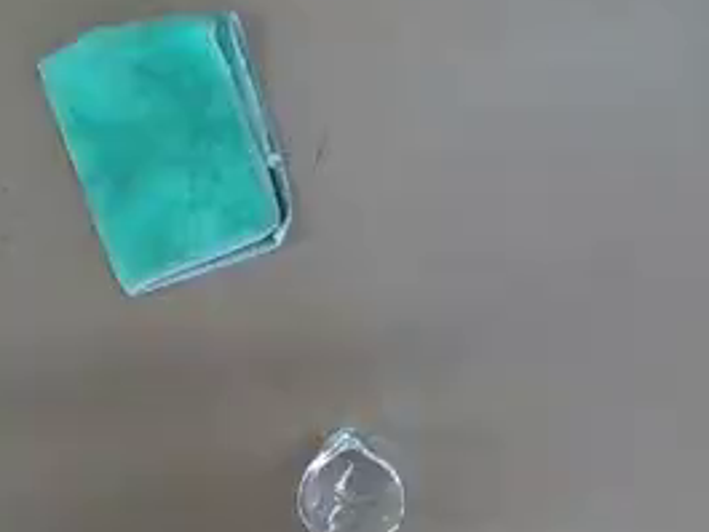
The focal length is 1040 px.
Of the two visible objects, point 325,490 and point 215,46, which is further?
point 325,490

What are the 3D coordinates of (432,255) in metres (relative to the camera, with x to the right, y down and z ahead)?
(0.047, -0.006, 0.623)

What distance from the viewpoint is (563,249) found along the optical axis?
0.618 metres

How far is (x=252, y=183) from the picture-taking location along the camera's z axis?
615 millimetres

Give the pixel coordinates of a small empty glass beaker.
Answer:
(351, 495)

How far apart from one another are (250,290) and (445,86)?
16.8 centimetres

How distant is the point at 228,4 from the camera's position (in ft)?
2.027

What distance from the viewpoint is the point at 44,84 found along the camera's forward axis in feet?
2.066

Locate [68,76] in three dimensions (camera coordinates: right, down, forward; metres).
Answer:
(-0.164, -0.109, 0.607)

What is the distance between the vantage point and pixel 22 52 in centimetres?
62.9

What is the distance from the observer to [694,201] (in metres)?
0.610

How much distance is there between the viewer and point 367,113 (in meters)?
0.618

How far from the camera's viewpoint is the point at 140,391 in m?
0.642

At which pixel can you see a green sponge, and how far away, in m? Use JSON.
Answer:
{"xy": [169, 148], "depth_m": 0.611}

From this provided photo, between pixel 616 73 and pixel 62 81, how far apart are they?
321mm

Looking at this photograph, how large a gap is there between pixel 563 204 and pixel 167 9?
0.853 feet

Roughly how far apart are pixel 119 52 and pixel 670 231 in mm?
337
